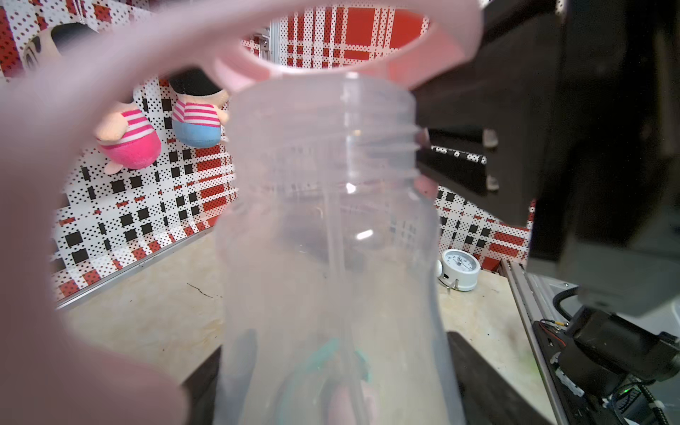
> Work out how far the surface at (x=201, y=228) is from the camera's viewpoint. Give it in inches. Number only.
25.0
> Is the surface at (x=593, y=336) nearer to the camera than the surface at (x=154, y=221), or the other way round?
surface at (x=593, y=336)
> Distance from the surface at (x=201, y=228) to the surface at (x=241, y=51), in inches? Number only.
26.0
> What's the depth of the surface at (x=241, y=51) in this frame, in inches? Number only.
3.1
